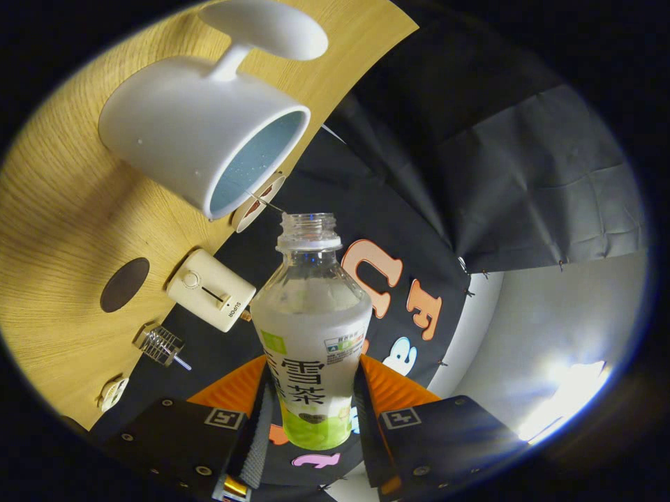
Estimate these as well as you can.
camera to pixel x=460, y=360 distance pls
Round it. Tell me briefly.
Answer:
The camera is 160cm from pixel x=460, y=360.
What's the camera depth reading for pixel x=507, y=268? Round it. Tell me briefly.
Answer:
Looks like 125cm.
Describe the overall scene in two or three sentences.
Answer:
A gripper with orange and black fingers is holding an open drink container near a mug on a table. Several small items, including a cream toaster-like object, sit nearby. Behind them is a dark backdrop decorated with colourful letters, and a bright light shines at the lower right.
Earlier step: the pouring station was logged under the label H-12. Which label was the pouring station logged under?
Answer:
The pouring station was logged under the label H-12.
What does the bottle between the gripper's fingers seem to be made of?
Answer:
Clear plastic
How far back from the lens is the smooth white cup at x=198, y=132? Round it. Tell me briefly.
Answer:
Somewhere near 7cm.
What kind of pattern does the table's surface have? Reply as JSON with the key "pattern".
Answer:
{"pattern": "wood grain"}
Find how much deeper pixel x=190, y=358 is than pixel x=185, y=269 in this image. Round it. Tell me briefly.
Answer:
It's 14cm deeper.
